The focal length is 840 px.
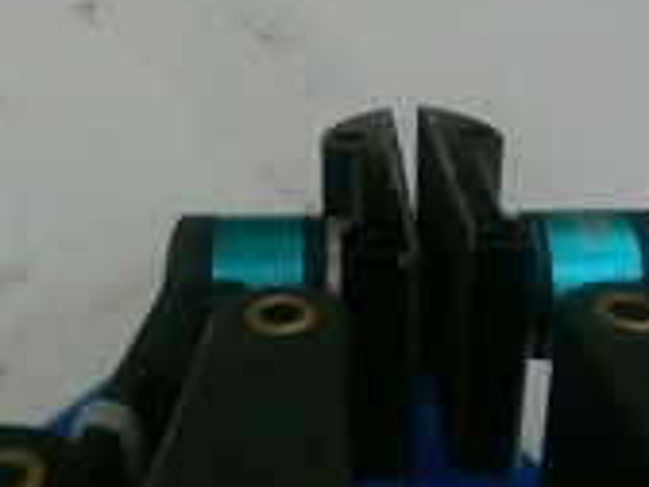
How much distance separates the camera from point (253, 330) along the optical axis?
0.238 ft

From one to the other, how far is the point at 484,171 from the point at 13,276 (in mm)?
190

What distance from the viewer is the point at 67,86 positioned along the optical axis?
290 mm

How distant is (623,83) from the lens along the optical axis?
248 millimetres

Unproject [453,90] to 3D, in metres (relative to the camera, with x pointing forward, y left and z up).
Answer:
(0.258, -0.040, 0.047)

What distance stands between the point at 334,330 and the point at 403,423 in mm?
23

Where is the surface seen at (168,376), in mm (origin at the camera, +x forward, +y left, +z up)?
(78, 14, -12)

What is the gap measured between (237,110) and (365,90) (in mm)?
42

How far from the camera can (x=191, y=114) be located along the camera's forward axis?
0.27 m

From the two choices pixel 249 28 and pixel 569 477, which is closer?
pixel 569 477

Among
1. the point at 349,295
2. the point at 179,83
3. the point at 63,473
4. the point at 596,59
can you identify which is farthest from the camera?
the point at 179,83

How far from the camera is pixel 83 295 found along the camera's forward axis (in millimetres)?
245

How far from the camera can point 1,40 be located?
1.017 feet

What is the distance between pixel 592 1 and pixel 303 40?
0.313ft

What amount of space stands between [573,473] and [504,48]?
0.21 meters

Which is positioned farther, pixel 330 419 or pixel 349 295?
pixel 349 295

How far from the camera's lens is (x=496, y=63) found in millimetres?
261

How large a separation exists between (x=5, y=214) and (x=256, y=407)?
0.22 meters

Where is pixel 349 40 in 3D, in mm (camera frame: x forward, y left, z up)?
(277, -8, 68)

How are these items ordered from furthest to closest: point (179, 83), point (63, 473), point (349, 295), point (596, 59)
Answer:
point (179, 83) > point (596, 59) > point (349, 295) > point (63, 473)

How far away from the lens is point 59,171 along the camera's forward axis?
0.27 m

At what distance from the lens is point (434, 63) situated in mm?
265

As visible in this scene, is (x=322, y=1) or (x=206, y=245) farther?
(x=322, y=1)
